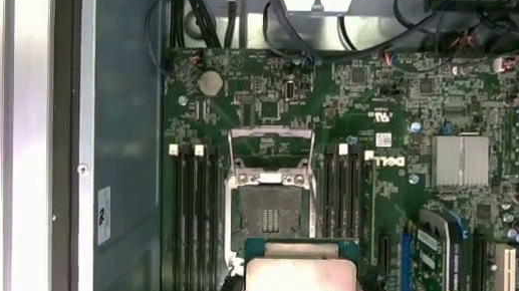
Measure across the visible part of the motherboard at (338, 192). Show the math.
Actual span ≈ 30.2 cm
Edge pixels: (162, 189), (517, 196)
Span in the image = sqrt((517 - 162)^2 + (196 - 189)^2) = 355 px
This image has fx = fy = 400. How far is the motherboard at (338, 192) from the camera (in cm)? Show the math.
Depth = focal length * actual span / span in the image = 400 * 30.2 / 355 = 34.0 cm
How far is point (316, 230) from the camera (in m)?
0.333
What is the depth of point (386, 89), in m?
0.332
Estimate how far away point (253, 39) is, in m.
0.348
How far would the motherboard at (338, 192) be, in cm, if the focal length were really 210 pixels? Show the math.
Depth = focal length * actual span / span in the image = 210 * 30.2 / 355 = 17.9 cm
